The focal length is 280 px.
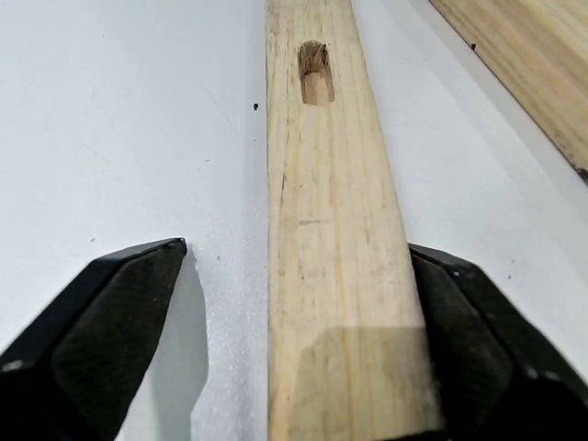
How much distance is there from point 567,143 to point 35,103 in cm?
23.5

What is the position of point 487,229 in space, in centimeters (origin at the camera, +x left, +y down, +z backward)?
(-7.2, -0.2, -10.4)

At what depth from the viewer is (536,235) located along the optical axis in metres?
0.103

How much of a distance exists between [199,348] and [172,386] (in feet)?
0.041

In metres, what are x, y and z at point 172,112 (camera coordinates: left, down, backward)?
(0.055, -0.055, -0.126)

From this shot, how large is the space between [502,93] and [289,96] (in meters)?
0.109

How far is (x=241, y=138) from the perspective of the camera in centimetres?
12.1

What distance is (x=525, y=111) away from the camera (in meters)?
0.127

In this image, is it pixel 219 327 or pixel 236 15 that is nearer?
pixel 219 327

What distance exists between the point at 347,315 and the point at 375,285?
0.034 ft

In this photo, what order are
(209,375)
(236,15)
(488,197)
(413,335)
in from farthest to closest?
1. (236,15)
2. (488,197)
3. (209,375)
4. (413,335)

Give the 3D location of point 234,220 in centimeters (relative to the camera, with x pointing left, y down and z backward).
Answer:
(2.3, -0.6, -10.7)

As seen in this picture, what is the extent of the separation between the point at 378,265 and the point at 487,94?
12.0 centimetres

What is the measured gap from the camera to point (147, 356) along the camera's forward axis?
7.4 cm

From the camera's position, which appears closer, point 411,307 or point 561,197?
point 411,307

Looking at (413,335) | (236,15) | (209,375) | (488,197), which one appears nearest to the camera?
(413,335)

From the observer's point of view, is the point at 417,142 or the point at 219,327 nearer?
the point at 219,327

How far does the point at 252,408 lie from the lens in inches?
3.26

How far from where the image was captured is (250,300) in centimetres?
9.5

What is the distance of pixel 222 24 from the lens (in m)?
0.149

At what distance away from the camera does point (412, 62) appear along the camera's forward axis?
0.139 meters

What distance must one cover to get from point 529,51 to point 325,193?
123mm

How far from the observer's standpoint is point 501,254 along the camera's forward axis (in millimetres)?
100
